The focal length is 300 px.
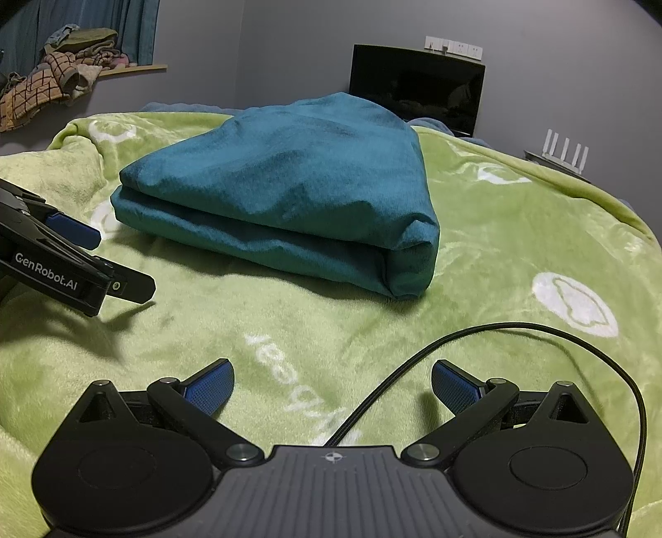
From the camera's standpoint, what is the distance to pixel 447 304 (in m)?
0.213

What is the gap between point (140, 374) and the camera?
0.436 ft

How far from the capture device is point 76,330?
0.137m

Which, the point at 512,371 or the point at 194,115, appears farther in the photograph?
the point at 194,115

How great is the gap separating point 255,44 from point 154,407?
272.2 centimetres

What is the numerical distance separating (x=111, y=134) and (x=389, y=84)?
1.708m

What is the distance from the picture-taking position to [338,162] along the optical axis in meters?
0.235

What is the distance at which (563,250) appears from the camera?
31.5 cm

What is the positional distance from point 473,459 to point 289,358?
120 millimetres

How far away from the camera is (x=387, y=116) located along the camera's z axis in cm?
40.9

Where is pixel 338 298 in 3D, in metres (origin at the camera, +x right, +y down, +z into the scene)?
(0.003, 0.005, 0.204)

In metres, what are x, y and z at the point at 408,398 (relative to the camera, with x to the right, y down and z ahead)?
(0.039, 0.056, 0.148)

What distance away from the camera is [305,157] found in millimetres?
238

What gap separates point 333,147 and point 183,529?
27.9 cm

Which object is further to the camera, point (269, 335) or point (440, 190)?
point (440, 190)

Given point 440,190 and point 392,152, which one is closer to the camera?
point 392,152

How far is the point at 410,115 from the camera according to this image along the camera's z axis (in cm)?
158.1

